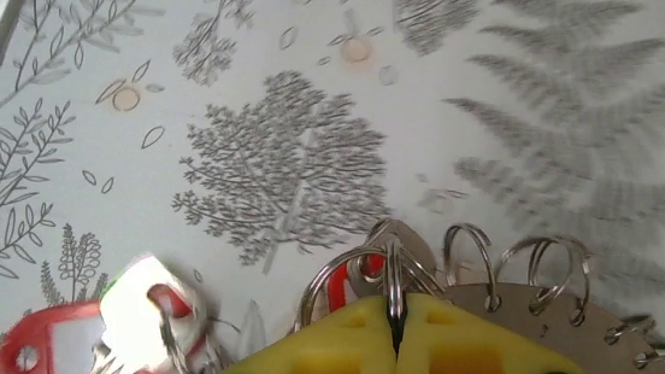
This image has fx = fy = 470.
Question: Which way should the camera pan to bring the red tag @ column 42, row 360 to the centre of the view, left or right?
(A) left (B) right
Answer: A

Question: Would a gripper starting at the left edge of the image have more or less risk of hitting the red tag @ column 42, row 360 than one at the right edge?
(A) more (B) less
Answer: A

